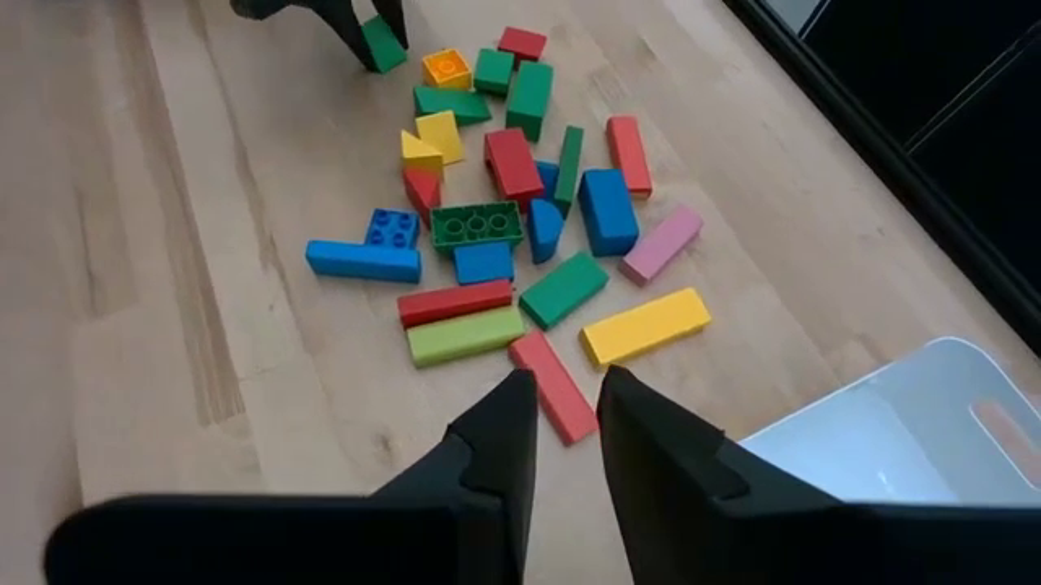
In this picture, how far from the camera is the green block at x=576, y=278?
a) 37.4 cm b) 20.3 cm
a)

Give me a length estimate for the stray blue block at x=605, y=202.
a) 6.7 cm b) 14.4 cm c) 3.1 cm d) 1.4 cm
a)

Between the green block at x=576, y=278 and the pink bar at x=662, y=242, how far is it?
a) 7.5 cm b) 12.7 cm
a)

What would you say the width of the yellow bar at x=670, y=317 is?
2.9 cm

